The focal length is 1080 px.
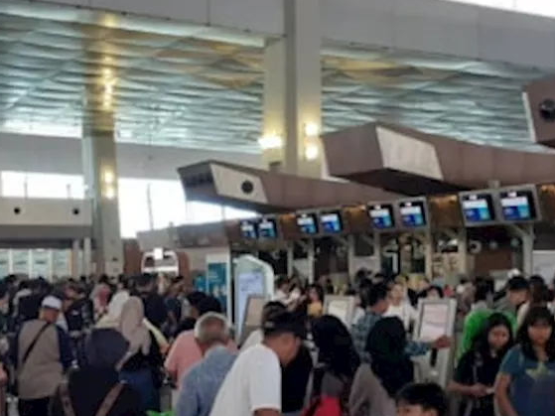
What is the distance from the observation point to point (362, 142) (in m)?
16.0

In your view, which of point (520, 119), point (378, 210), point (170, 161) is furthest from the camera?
point (170, 161)

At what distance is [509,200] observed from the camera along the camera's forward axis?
606 inches

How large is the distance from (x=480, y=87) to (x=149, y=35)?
10146 millimetres

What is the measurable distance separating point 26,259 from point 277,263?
636 inches

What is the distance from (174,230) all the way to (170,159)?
56.6ft

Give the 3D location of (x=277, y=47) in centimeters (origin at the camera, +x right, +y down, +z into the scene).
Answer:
(1, -299, 2031)

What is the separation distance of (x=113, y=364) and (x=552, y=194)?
1061 centimetres

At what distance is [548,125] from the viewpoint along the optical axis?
12195 mm

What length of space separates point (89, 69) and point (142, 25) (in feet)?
21.7

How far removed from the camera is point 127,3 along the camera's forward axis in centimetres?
1847

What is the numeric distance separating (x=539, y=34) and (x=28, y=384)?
17.4 meters

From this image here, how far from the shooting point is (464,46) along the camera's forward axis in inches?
877

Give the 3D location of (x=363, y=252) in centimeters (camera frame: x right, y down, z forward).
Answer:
(153, 79, 1917)

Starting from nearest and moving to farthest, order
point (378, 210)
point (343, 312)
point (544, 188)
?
point (343, 312), point (544, 188), point (378, 210)

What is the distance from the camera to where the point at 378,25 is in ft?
70.2

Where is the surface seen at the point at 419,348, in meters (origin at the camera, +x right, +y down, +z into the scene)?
(1.18, 1.17, 8.91)

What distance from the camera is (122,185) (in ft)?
139

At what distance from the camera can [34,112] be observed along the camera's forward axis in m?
33.6

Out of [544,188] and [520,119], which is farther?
[520,119]

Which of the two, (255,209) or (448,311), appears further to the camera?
(255,209)

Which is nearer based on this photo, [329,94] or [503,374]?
[503,374]

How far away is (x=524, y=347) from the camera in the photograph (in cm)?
637
